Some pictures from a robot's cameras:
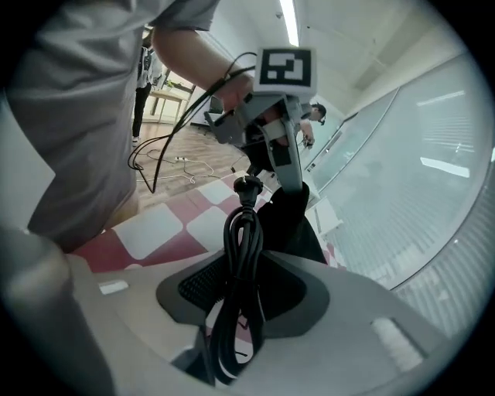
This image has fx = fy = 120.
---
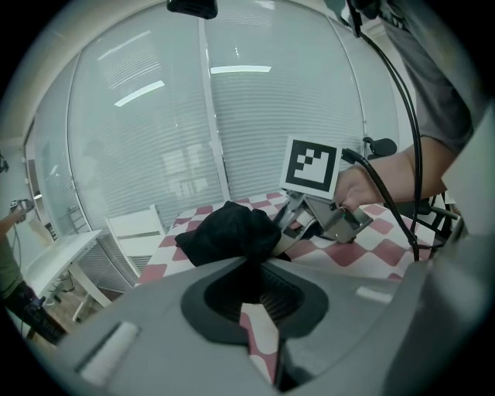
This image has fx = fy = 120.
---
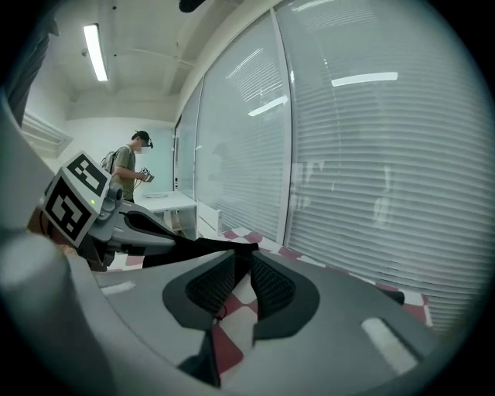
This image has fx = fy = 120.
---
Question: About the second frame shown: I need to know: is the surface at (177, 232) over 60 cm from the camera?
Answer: Nope

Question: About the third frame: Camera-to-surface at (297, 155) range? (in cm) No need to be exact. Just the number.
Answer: 39

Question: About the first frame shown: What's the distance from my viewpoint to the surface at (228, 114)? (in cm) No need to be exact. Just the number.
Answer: 14

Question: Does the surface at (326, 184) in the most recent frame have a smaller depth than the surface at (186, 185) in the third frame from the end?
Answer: Yep

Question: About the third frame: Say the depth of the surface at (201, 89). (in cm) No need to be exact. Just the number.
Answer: 105

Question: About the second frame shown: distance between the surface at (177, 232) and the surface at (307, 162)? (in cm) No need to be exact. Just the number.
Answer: 44

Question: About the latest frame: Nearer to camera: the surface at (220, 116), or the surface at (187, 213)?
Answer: surface at (220, 116)

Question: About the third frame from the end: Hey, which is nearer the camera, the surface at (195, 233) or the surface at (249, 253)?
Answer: surface at (249, 253)

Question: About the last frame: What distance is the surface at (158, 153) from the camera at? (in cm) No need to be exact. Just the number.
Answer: 227

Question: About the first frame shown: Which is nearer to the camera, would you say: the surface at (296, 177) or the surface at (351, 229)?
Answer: surface at (296, 177)

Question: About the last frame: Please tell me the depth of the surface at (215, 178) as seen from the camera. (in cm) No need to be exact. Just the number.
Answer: 85

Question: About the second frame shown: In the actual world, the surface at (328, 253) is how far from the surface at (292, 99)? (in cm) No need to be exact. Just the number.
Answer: 70

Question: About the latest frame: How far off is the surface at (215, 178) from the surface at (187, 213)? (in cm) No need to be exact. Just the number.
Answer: 97

